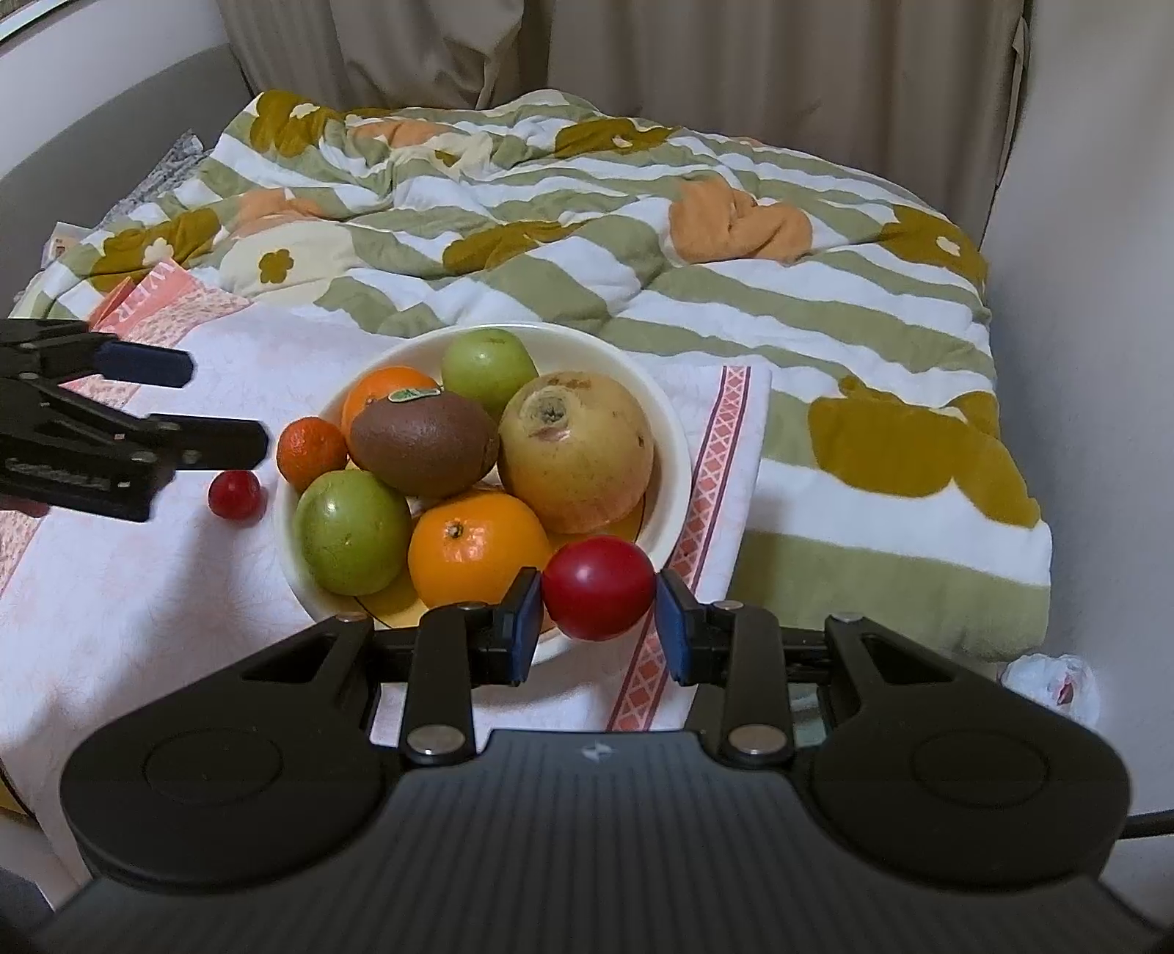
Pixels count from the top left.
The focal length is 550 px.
Query: In camera depth, does carrying the brown kiwi to the red tomato at (601,581) take it farther from the lens or closer to the lens?
Result: Closer
Query: To bring the small red fruit at (234,494) to the brown kiwi, is the motion to the right or to the left in the image?
Result: Right
Query: Imagine someone sliding the small red fruit at (234,494) over to the red tomato at (601,581). Right or left, in the image?
Result: Right
